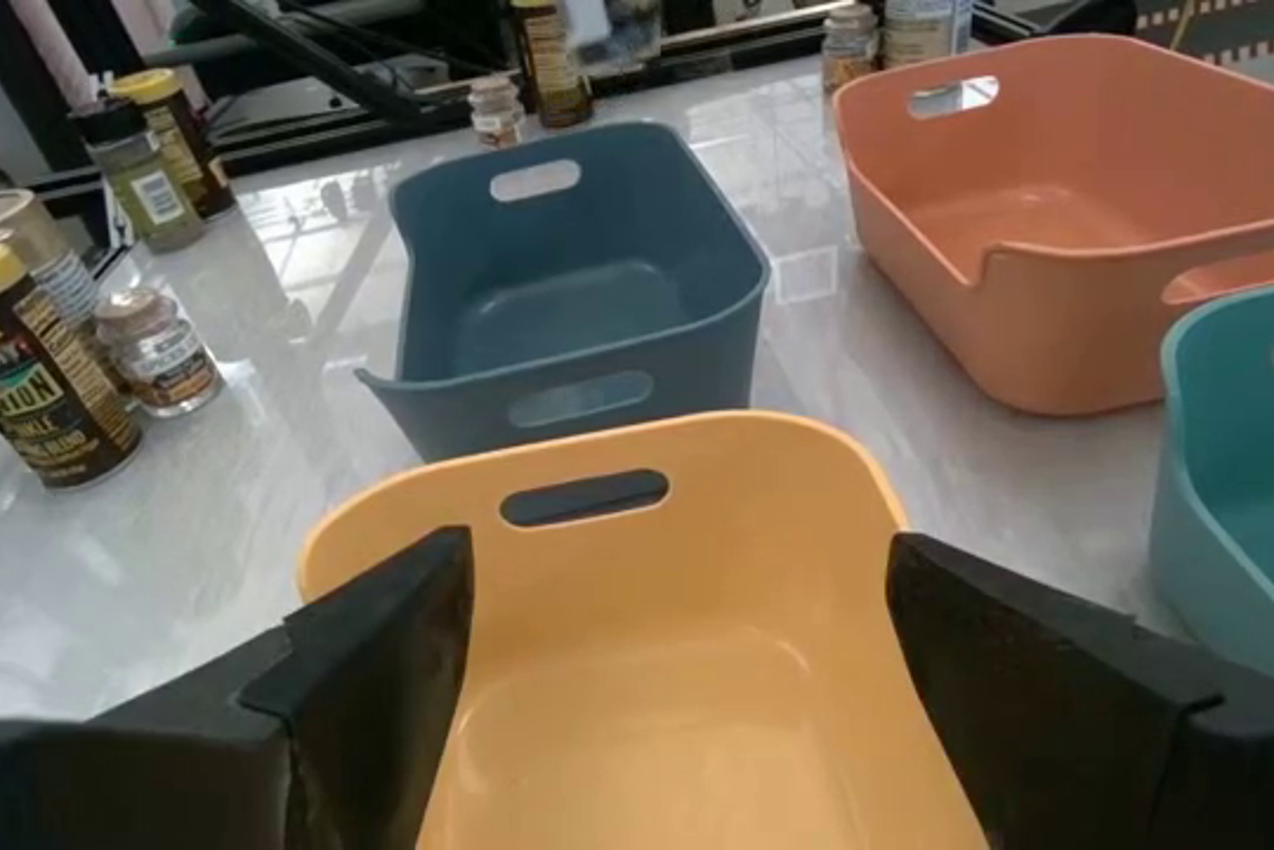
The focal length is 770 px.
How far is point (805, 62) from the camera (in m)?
0.701
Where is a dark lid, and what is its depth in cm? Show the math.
Position in the image: (109, 119)
Opposite edges: (81, 130), (138, 109)
Span in the image = √((138 - 81)² + (130 - 109)²) = 61 px
Physical span ≈ 4.2 cm
Distance from the camera = focal length × physical span / span in the image = 770 × 4.2 / 61 = 53.0 cm
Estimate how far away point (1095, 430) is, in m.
0.286
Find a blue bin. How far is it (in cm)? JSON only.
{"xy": [590, 279], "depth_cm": 42.8}
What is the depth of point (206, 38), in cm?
102.5
